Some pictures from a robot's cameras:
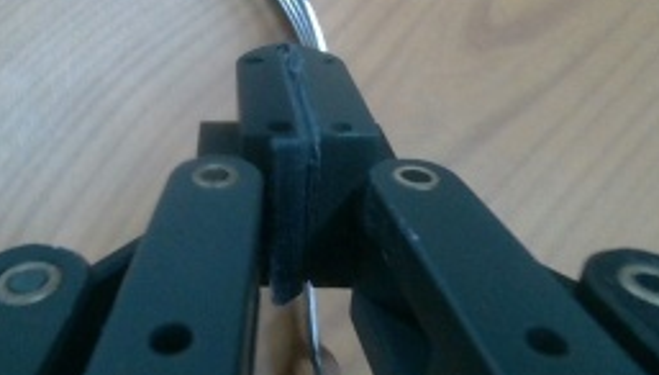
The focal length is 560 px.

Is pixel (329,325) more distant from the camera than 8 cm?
yes
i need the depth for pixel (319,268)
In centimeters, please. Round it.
9 cm
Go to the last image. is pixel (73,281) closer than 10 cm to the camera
yes
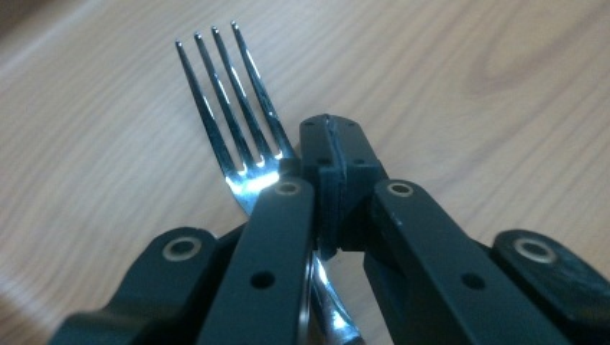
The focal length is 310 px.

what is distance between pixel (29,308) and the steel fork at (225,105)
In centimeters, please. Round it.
8 cm
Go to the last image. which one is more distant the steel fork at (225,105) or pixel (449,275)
the steel fork at (225,105)
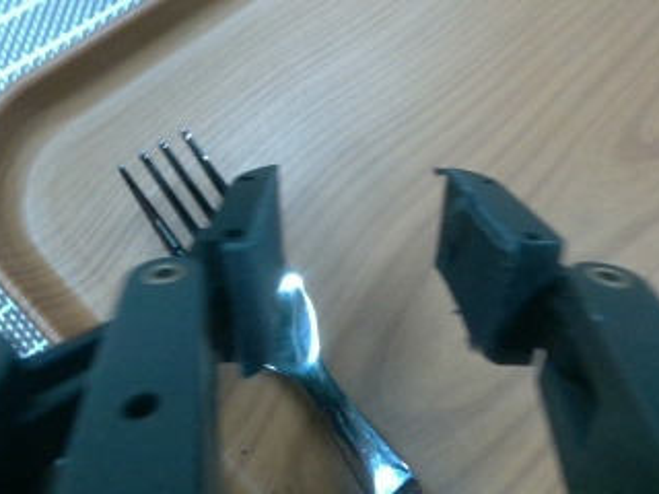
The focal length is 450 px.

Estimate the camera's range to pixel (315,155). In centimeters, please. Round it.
13 cm
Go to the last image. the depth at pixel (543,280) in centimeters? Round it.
8 cm
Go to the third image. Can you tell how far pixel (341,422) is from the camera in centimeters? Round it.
12 cm
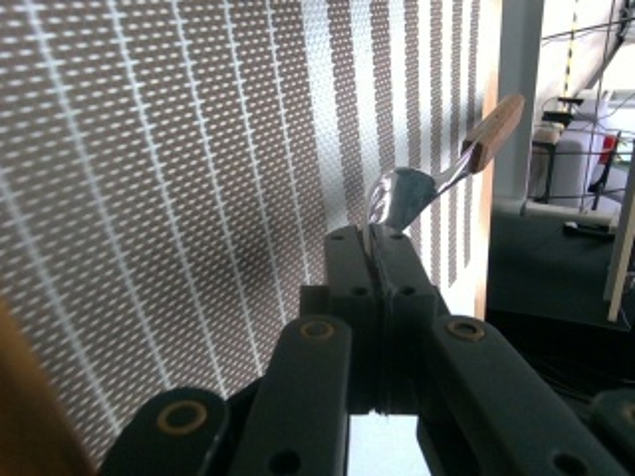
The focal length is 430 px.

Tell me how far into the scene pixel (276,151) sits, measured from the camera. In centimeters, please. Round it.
11 cm
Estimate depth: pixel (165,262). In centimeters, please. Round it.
9 cm
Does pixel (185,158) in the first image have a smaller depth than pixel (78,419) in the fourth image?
no
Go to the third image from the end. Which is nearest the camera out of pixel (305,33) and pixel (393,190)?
pixel (393,190)
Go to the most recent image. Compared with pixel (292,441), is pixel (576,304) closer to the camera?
no
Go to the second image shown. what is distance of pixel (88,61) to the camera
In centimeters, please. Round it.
10 cm
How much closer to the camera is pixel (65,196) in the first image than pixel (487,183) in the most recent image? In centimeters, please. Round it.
14 cm
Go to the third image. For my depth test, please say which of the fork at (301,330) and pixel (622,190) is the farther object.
pixel (622,190)
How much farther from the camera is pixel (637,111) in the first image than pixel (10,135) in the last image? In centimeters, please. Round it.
13 cm
